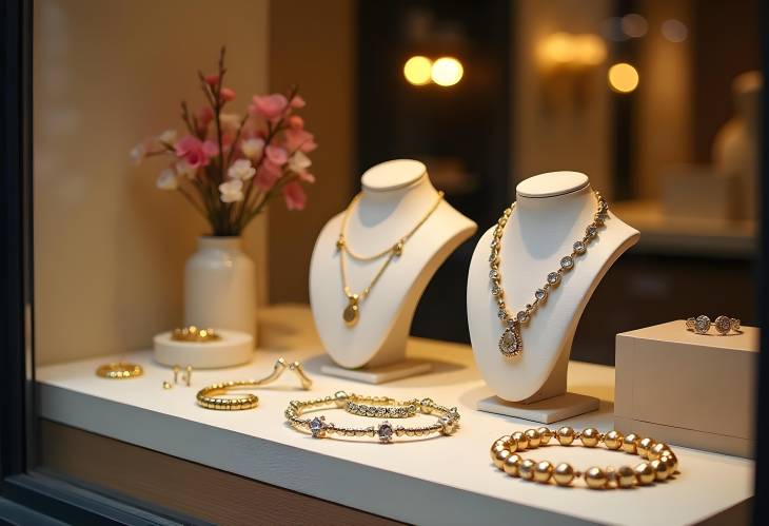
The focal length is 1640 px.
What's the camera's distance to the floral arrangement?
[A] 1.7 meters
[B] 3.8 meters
[A] 1.7 meters
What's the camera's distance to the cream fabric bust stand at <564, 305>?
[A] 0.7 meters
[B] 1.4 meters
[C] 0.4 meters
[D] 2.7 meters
[B] 1.4 meters
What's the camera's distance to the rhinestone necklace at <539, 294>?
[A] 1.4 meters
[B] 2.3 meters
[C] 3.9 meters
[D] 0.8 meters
[A] 1.4 meters
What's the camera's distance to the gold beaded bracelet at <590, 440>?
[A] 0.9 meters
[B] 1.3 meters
[B] 1.3 meters
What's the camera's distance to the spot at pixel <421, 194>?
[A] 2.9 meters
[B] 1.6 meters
[B] 1.6 meters
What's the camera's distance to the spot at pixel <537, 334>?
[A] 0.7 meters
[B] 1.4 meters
[B] 1.4 meters
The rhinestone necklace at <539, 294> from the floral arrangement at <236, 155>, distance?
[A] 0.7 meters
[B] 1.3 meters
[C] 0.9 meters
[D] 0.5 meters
[D] 0.5 meters
